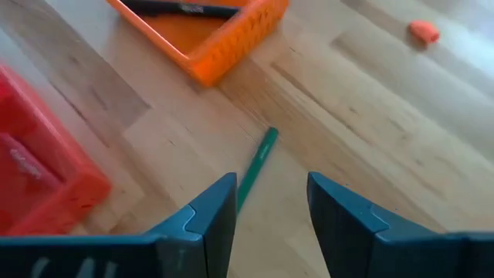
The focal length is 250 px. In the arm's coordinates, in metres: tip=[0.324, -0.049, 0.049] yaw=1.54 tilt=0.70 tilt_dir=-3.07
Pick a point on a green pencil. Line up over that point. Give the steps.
Green pencil: pixel (256, 164)
Where the gripper would land: (276, 197)
Gap right in the picture ~ -0.013 m
Gap up in the picture ~ 0.023 m
Picture right, in the arm's axes = (cos(yaw), sin(yaw)) = (cos(1.54), sin(1.54)) = (0.031, 1.000)
Picture up, in the arm's axes = (-sin(yaw), cos(yaw)) = (-1.000, 0.031)
Move = gap right * picture right + gap up * picture up = -0.013 * (0.031, 1.000) + 0.023 * (-1.000, 0.031) = (-0.023, -0.012) m
Goal = tip + move = (0.324, -0.049) + (-0.023, -0.012) = (0.301, -0.061) m
Distance to move = sqrt((-0.023)**2 + (-0.012)**2) = 0.026 m
Lined up already (within 0.02 m)? 0.026 >= 0.02, so no
